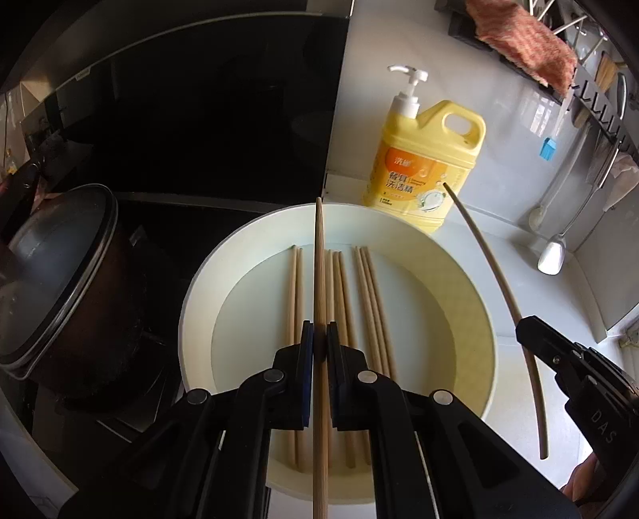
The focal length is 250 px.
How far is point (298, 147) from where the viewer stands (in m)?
0.292

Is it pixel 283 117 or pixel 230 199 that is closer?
pixel 283 117

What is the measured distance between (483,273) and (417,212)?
0.529ft

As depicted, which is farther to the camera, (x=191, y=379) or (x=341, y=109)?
(x=341, y=109)

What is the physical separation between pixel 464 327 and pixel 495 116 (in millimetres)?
337

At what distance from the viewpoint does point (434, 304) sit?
0.274 m

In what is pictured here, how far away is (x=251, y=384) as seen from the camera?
7.2 cm

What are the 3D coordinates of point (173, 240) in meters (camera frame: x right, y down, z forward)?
(-0.217, -0.039, 0.316)

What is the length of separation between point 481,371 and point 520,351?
151mm

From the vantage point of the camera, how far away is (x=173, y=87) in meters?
0.220

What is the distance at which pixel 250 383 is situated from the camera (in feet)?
0.238

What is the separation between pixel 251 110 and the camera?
9.97 inches

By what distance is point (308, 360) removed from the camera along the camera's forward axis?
0.087 m

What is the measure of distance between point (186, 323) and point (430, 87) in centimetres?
41.8

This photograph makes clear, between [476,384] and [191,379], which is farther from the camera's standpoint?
[476,384]

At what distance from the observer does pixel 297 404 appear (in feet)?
0.218

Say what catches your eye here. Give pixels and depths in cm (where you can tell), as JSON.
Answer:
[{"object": "white bowl", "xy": [200, 288], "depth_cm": 19.4}, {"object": "wooden chopstick", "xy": [319, 263]}, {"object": "glass lid", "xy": [55, 279]}, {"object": "cloth", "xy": [519, 36]}, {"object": "yellow dish soap jug", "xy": [427, 167], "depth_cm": 27.7}]

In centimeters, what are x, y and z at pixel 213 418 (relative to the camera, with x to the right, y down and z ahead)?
(-3.3, 4.7, 6.1)
